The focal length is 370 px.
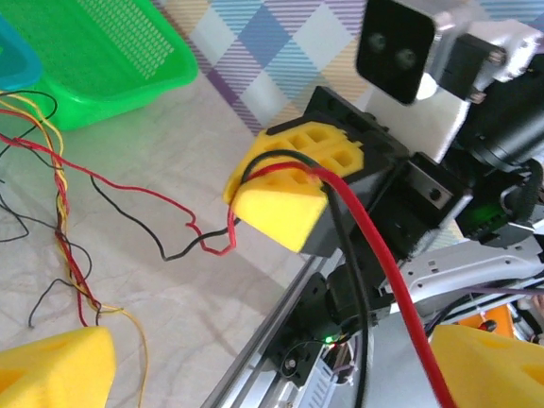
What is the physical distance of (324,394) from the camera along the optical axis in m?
0.52

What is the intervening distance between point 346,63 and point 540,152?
1.761ft

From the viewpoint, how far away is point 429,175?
7.13 inches

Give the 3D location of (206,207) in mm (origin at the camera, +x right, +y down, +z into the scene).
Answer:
(-99, 5, 559)

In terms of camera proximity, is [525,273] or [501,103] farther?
[525,273]

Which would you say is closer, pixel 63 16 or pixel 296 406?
pixel 296 406

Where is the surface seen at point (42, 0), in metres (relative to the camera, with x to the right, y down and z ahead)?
(-0.344, -0.305, 0.547)

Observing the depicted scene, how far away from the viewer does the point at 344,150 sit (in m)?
0.17

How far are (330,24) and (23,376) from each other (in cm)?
73.8

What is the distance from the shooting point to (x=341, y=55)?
2.303ft

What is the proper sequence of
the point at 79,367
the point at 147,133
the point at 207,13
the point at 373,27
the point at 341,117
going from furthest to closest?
1. the point at 207,13
2. the point at 147,133
3. the point at 341,117
4. the point at 373,27
5. the point at 79,367

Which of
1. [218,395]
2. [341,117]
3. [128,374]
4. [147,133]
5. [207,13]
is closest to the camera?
[341,117]

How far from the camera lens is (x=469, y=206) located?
28.0cm

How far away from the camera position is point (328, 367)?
1.809ft

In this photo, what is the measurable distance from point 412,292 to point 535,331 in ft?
3.76

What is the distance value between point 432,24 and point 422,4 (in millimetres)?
12

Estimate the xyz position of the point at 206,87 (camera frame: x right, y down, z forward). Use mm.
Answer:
(-130, -231, 732)

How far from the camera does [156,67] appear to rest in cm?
58.1

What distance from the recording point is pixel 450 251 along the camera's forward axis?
0.47 metres

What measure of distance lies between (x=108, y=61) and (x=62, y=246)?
33.0cm

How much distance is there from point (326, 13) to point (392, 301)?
528mm

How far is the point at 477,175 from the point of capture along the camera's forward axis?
265mm

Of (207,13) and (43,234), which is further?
(207,13)
